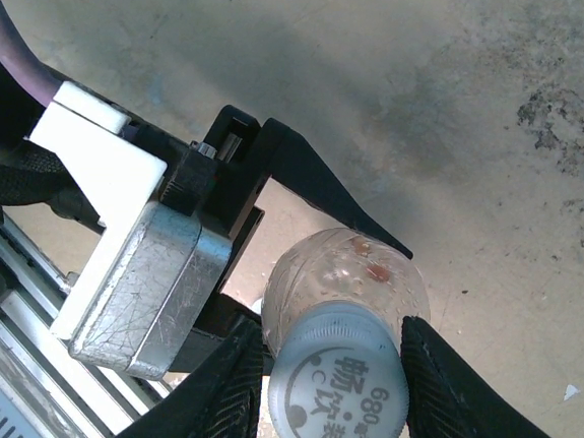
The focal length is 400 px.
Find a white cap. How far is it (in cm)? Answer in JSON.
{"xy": [337, 384], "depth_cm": 8.0}
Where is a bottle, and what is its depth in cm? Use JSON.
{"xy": [321, 401], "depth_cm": 8.0}
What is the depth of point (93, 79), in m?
0.378
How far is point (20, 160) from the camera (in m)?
0.141
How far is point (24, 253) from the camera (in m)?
0.376
